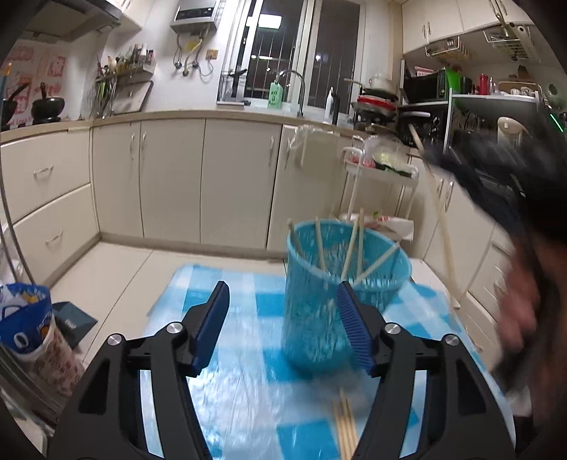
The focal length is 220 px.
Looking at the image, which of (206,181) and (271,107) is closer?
(206,181)

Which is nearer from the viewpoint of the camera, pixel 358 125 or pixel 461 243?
pixel 461 243

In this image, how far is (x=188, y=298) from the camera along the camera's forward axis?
31.1 cm

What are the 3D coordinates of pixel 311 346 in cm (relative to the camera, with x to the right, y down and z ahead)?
(3.1, 12.2, 20.6)

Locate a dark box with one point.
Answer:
(73, 321)

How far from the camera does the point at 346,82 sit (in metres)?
1.43

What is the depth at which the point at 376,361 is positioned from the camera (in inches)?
2.62

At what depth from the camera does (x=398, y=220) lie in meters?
0.89

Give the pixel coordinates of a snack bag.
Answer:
(32, 336)

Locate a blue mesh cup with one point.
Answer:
(336, 280)

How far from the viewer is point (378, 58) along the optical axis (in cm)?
127.9

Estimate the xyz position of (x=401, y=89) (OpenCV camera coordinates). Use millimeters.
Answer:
(779, -918, 1041)

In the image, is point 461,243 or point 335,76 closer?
point 461,243

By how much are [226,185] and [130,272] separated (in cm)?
69.1

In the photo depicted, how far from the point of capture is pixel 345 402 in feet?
0.62

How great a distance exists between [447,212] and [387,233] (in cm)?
31.8

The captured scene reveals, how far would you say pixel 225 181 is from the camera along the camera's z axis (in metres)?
1.05

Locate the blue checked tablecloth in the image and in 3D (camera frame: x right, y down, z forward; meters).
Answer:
(248,354), at (-0.042, 0.158, 0.243)

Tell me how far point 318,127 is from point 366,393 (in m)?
1.01

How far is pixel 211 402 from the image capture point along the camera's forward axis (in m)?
0.17

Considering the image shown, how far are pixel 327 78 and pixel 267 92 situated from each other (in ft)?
1.65

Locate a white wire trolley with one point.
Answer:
[382,175]
